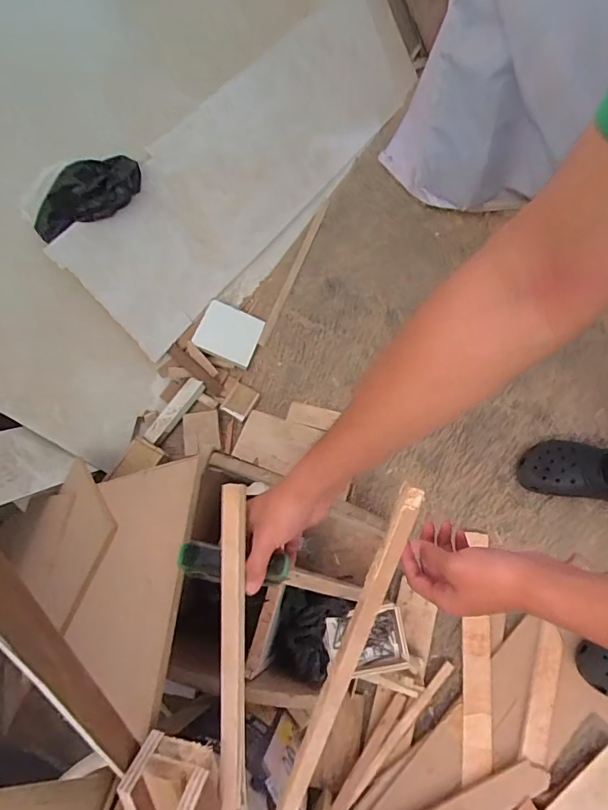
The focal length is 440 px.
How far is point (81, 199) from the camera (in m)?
0.772
